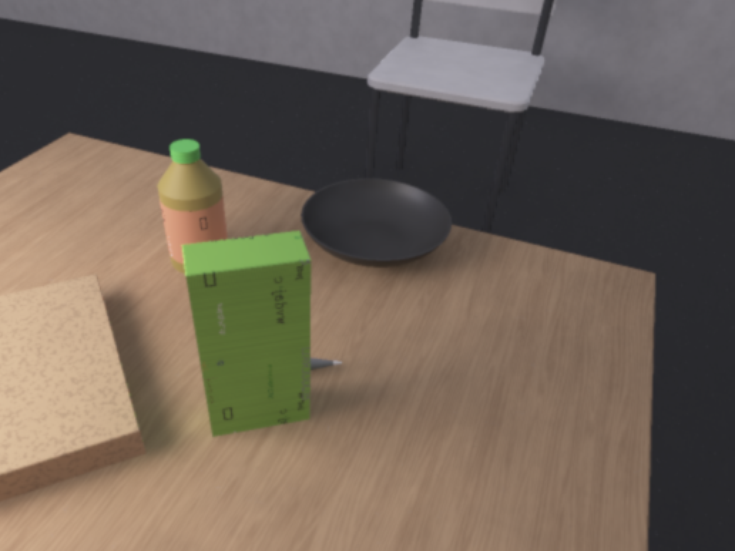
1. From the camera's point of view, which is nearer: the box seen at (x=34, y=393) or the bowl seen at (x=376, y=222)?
The box.
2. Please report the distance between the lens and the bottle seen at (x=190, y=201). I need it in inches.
25.1 inches.
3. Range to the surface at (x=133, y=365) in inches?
22.8 inches.
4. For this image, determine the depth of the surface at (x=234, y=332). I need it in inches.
17.8 inches.
